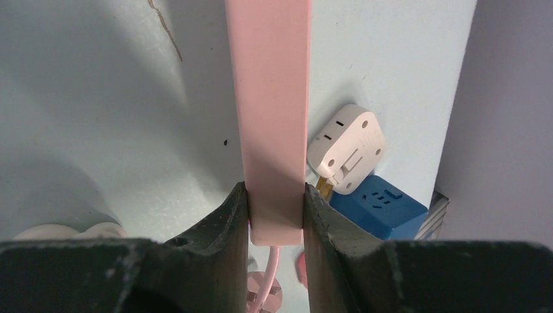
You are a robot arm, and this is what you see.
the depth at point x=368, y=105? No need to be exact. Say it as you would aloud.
twenty-two centimetres
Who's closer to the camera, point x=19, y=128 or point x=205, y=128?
point x=19, y=128
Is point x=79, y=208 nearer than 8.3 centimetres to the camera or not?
no
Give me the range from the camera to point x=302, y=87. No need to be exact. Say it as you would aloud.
eleven centimetres
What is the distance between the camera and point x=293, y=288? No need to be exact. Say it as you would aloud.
thirty centimetres
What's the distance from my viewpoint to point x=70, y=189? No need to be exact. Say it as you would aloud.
twelve centimetres
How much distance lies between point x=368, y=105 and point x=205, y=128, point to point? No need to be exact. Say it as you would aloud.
thirteen centimetres
